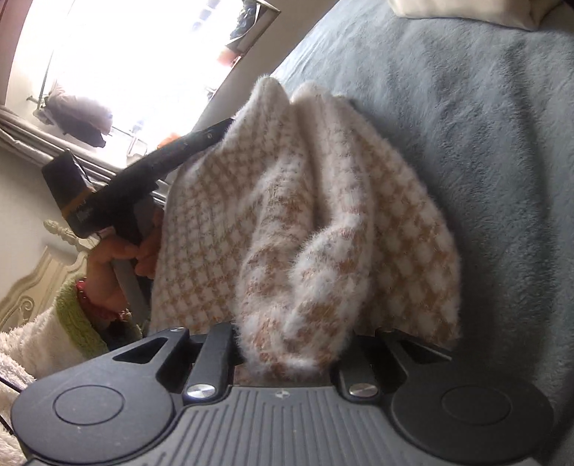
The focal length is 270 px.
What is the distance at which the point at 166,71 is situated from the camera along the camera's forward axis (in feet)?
6.162

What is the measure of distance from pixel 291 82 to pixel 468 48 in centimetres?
51.8

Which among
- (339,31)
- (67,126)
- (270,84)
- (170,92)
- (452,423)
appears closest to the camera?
(452,423)

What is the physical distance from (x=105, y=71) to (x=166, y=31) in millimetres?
645

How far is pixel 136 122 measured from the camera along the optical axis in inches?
84.42

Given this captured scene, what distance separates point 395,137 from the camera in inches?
9.23

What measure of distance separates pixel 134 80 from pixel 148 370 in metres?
2.605

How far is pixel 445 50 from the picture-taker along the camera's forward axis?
21.1 centimetres

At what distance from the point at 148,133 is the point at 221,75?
0.875 metres

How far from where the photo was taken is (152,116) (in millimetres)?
2128

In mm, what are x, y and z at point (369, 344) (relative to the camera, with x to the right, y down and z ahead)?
(28, 37, 85)

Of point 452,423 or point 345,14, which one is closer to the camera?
point 452,423

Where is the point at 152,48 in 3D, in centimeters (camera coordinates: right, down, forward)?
(-109.9, -154.3, 170.3)

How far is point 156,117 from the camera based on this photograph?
2139 mm

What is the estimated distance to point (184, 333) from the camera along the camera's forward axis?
8.3 cm

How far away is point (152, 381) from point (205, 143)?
183mm

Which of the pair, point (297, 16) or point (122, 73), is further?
point (122, 73)

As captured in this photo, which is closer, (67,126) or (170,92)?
(67,126)

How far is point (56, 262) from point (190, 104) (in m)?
1.648

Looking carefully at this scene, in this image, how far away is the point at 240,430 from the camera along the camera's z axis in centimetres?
4.5

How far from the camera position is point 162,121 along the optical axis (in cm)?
216.7

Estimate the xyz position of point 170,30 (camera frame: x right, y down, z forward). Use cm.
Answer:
(-92.9, -165.0, 163.8)

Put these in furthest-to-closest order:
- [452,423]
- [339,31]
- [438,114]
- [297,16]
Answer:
[297,16] > [339,31] > [438,114] > [452,423]
